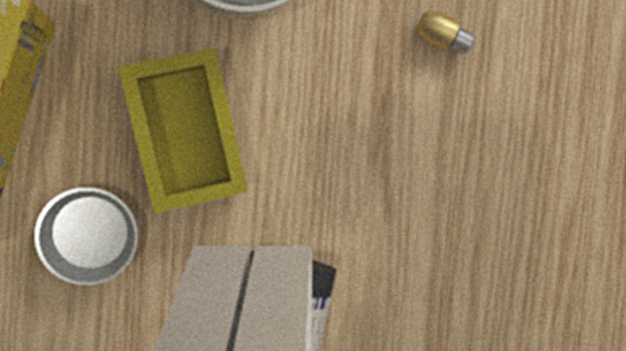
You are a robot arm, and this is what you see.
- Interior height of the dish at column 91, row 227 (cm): 1.6 cm
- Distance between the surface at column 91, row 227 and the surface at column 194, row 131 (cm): 8.0 cm
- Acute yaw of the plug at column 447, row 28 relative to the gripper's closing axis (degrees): 23 deg
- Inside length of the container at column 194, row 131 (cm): 6.4 cm
